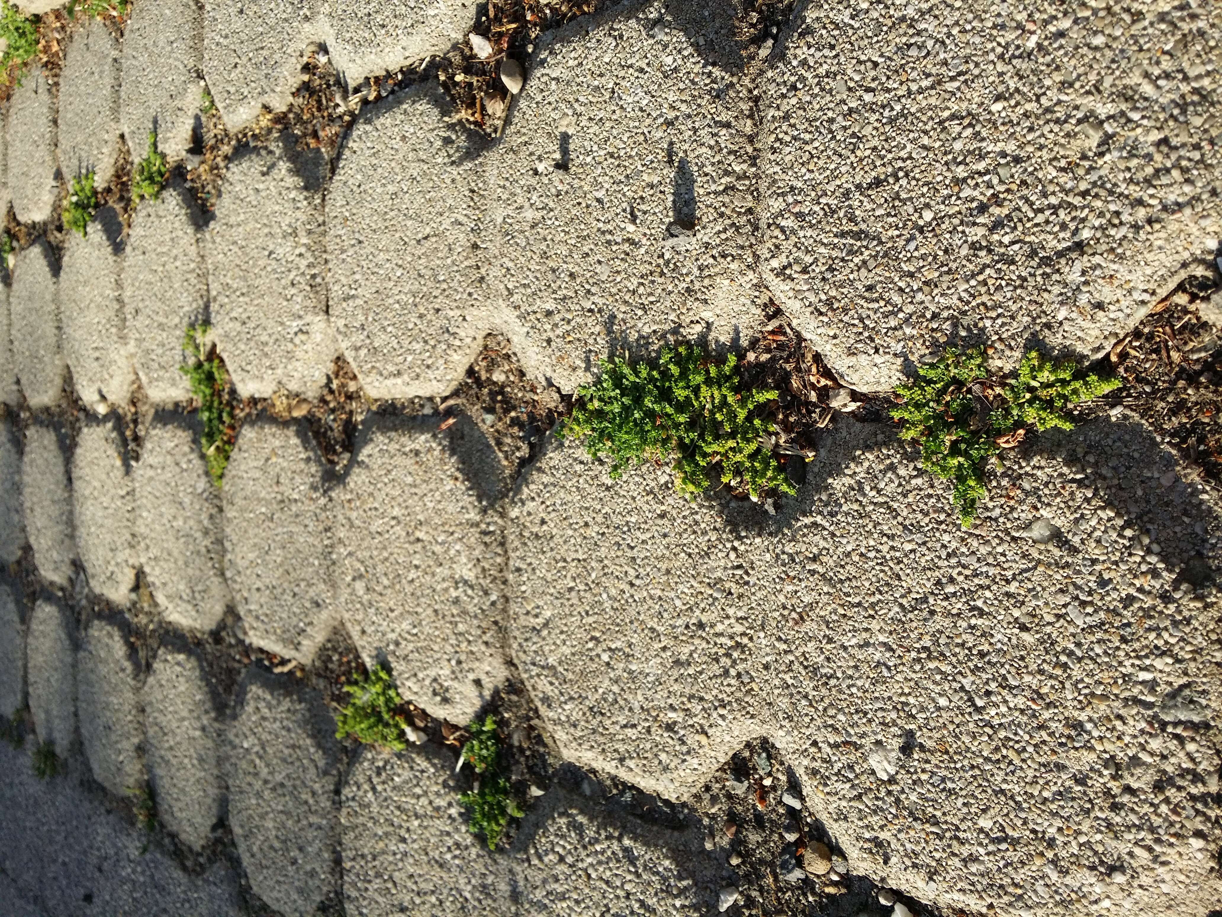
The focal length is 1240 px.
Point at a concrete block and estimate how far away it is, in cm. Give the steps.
Position in the image: (424, 562)
Edge pixels: (402, 421), (451, 719)
Span in pixels = √((451 − 402)² + (719 − 421)²) = 302 px
True span ≈ 18.7 cm
Depth = focal length × true span / span in pixels = 1240 × 18.7 / 302 = 76.8 cm
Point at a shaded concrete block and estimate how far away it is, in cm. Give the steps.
Position in the image: (407, 247)
Edge pixels: (405, 91), (409, 396)
Span in pixels = √((409 − 405)² + (396 − 91)²) = 305 px
True span ≈ 19.0 cm
Depth = focal length × true span / span in pixels = 1240 × 19.0 / 305 = 77.2 cm
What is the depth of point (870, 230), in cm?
62.0
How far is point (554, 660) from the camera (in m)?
0.71
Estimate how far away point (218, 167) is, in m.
0.91
